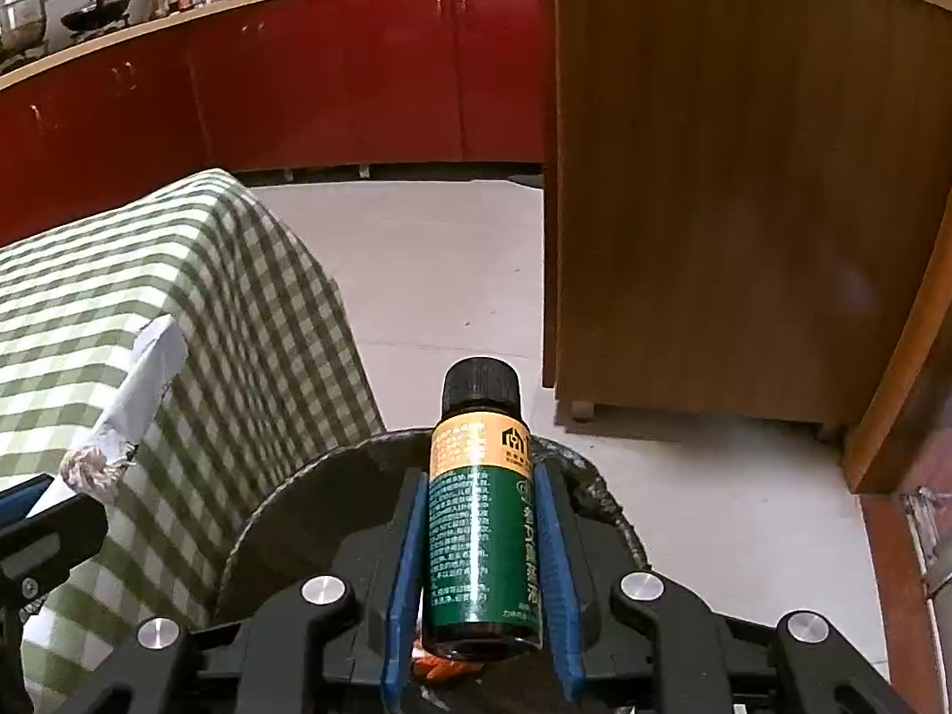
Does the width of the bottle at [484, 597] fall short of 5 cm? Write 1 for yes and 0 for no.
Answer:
1
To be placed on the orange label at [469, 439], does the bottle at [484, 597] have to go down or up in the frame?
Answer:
up
